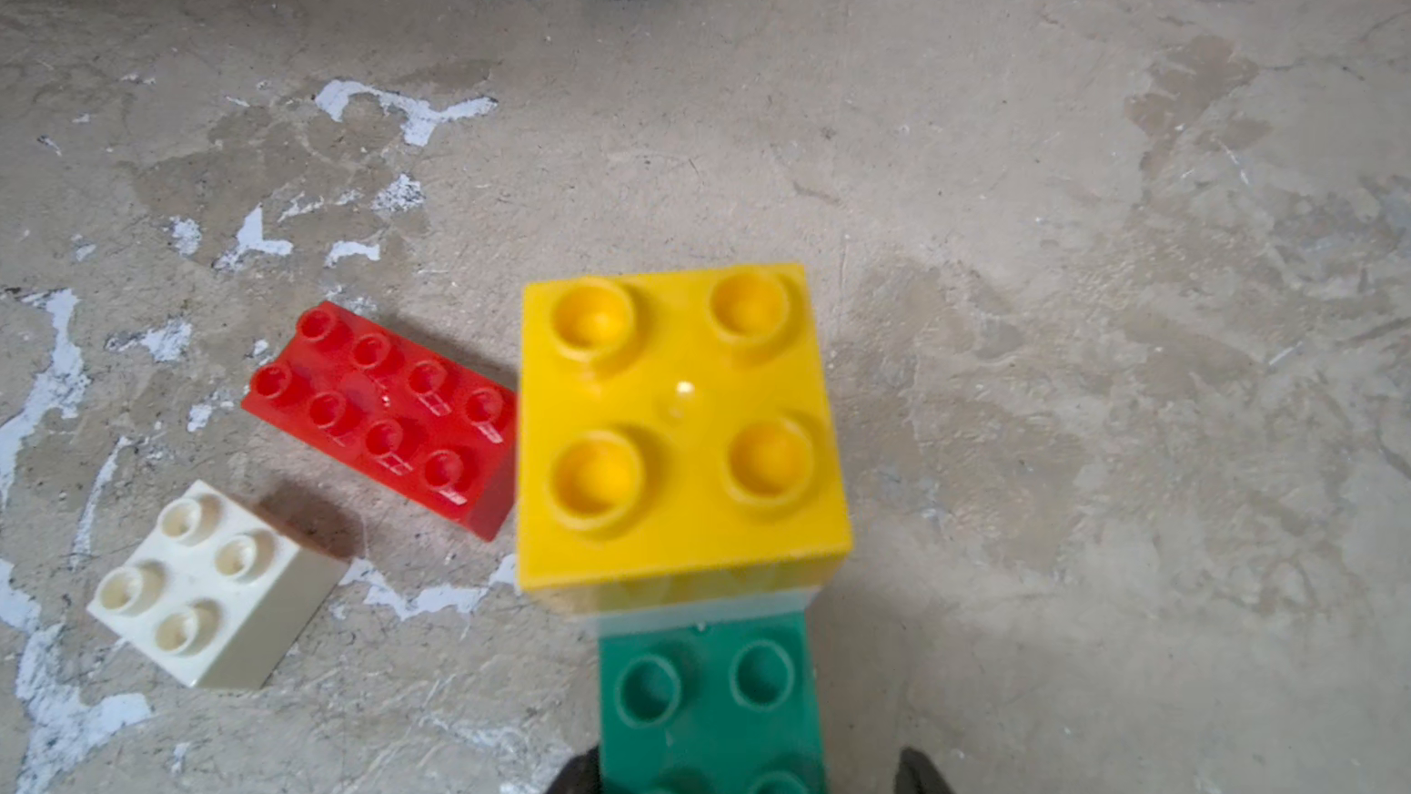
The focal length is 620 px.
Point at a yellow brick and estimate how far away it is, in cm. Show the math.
Location: (682, 475)
Endpoints: (519, 452), (831, 422)
Apparent size = √((831 − 519)² + (452 − 422)²) = 313 px
Real size ≈ 3.1 cm
Distance from the camera = focal length × real size ÷ apparent size = 620 × 3.1 ÷ 313 = 6.1 cm
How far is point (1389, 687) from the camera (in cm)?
14.6
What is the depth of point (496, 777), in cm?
13.7
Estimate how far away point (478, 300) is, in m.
0.18
